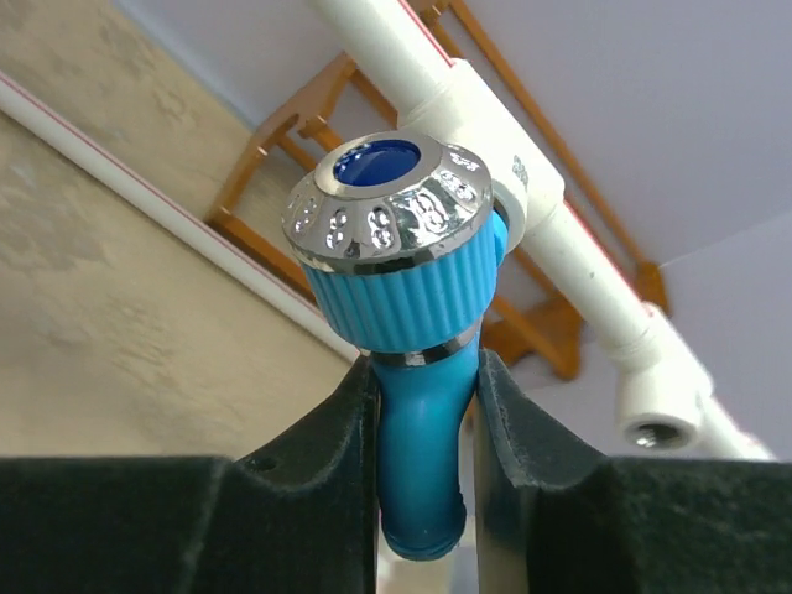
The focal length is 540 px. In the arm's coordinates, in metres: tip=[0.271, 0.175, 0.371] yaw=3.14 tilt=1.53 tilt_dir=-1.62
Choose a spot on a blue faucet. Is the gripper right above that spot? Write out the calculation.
Blue faucet: pixel (407, 291)
Where the gripper would land: (21, 541)
Offset right in the picture ≈ -0.045 m (as if seen from straight overhead; perspective puts the point's pixel right of the landing spot)
Offset up in the picture ≈ -0.019 m (as if seen from straight overhead; perspective puts the point's pixel above the landing spot)
Picture right, in the arm's axes = (cos(yaw), sin(yaw)) = (cos(3.14), sin(3.14)) = (-1.000, 0.002)
Picture up, in the arm's axes = (-sin(yaw), cos(yaw)) = (-0.002, -1.000)
Move = offset right · picture right + offset up · picture up = -0.045 · (-1.000, 0.002) + (-0.019) · (-0.002, -1.000) = (0.045, 0.019) m
Goal = tip + move = (0.271, 0.175) + (0.045, 0.019) = (0.316, 0.194) m
Distance to move = √(0.045² + 0.019²) = 0.049 m
Lined up (within 0.02 m)? 0.049 ≥ 0.02, so no
